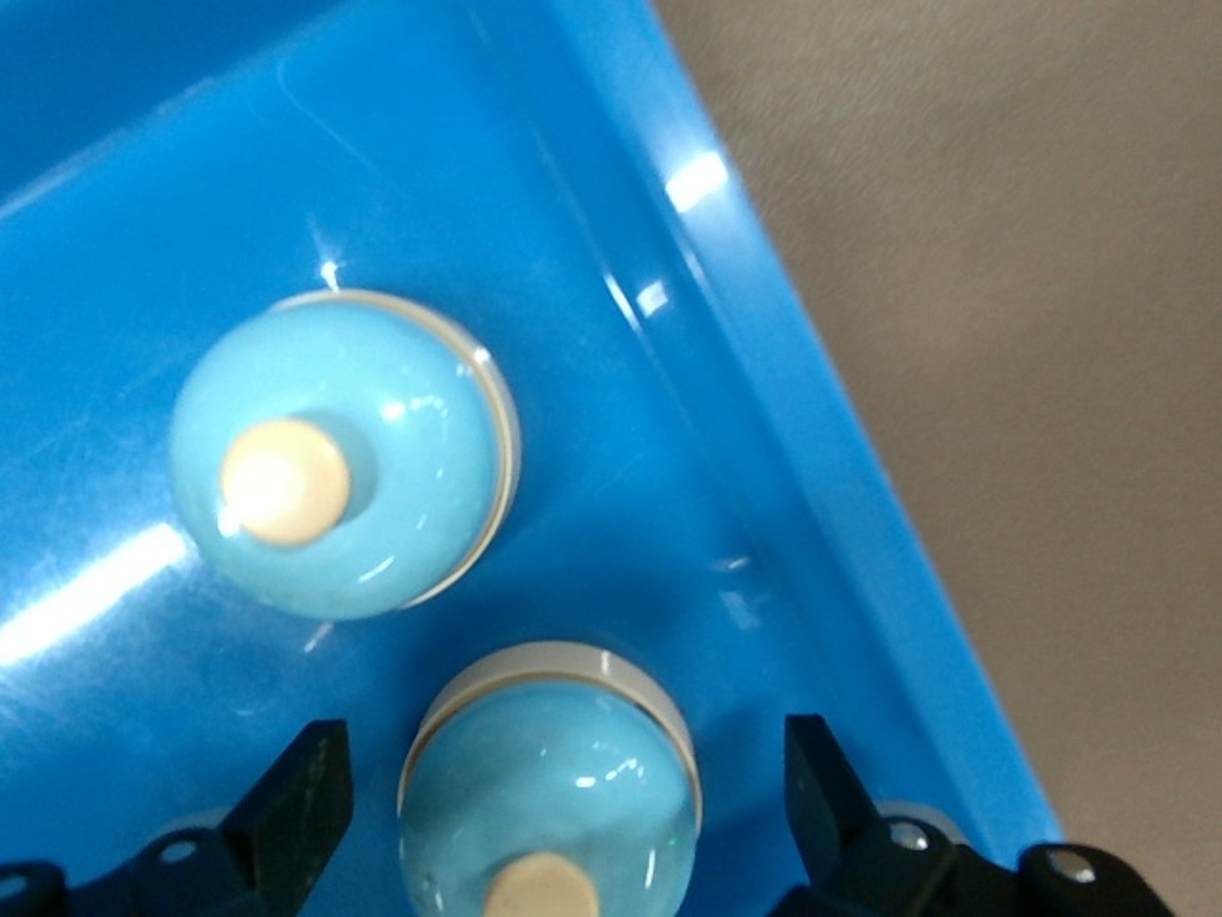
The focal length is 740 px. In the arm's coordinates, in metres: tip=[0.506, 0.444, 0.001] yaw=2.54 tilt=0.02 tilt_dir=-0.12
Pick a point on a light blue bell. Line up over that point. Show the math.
Light blue bell: at (547, 803)
Going straight down, the gripper lands at: (567, 730)
Gap right in the picture ~ -0.001 m
Gap up in the picture ~ 0.004 m
Picture right, in the arm's axes = (cos(yaw), sin(yaw)) = (cos(2.54), sin(2.54)) = (-0.824, 0.566)
Picture up, in the arm's axes = (-sin(yaw), cos(yaw)) = (-0.566, -0.824)
Move = gap right * picture right + gap up * picture up = -0.001 * (-0.824, 0.566) + 0.004 * (-0.566, -0.824) = (-0.001, -0.004) m
New position = tip + move = (0.506, 0.444) + (-0.001, -0.004) = (0.505, 0.440) m
Distance to move = sqrt((-0.001)**2 + (-0.004)**2) = 0.004 m
Lined up already (within 0.02 m)? 0.004 < 0.02, so yes
